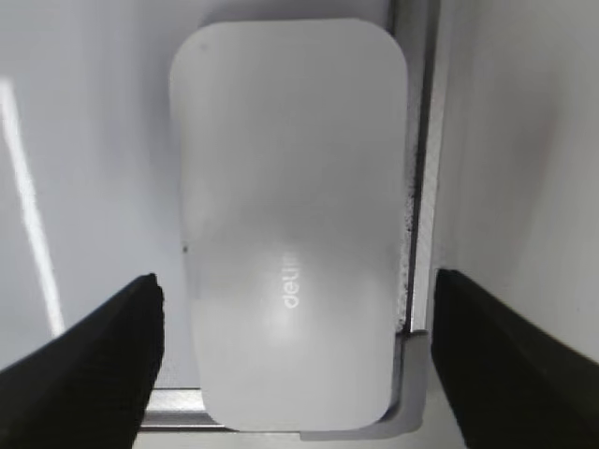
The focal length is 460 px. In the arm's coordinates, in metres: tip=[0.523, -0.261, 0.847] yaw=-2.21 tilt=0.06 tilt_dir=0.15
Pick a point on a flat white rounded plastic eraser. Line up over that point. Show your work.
Flat white rounded plastic eraser: at (290, 225)
Spot straight below the gripper: (298, 271)
Gap right in the picture ≈ -0.003 m
Gap up in the picture ≈ 0.014 m
Picture right, in the arm's axes = (cos(yaw), sin(yaw)) = (cos(-2.21), sin(-2.21)) = (-0.597, -0.803)
Picture up, in the arm's axes = (-sin(yaw), cos(yaw)) = (0.803, -0.597)
Move = gap right * picture right + gap up * picture up = -0.003 * (-0.597, -0.803) + 0.014 * (0.803, -0.597) = (0.013, -0.006) m
New position = tip + move = (0.523, -0.261) + (0.013, -0.006) = (0.536, -0.267) m
Length of the move = sqrt(0.013^2 + (-0.006)^2) = 0.014 m
Already lined up (within 0.02 m)? 0.014 < 0.02, so yes
